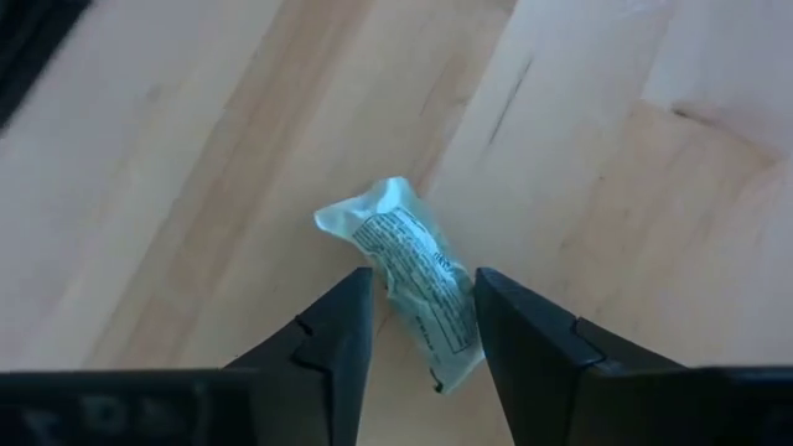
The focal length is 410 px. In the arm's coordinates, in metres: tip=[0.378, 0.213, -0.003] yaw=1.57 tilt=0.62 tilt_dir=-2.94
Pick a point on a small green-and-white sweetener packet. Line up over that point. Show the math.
Small green-and-white sweetener packet: pixel (381, 221)
Spot straight below the gripper: (433, 290)
Offset right in the picture: about -0.013 m
Offset up in the picture: about 0.017 m
Picture right, in the arm's axes = (cos(yaw), sin(yaw)) = (cos(1.57), sin(1.57)) = (0.001, 1.000)
Picture up, in the arm's axes = (-sin(yaw), cos(yaw)) = (-1.000, 0.001)
Move = offset right * picture right + offset up * picture up = -0.013 * (0.001, 1.000) + 0.017 * (-1.000, 0.001) = (-0.017, -0.013) m
Target = tip + move = (0.378, 0.213) + (-0.017, -0.013) = (0.361, 0.200) m
Distance to move = sqrt((-0.017)^2 + (-0.013)^2) = 0.021 m
Lined up already (within 0.02 m)? 0.021 >= 0.02, so no
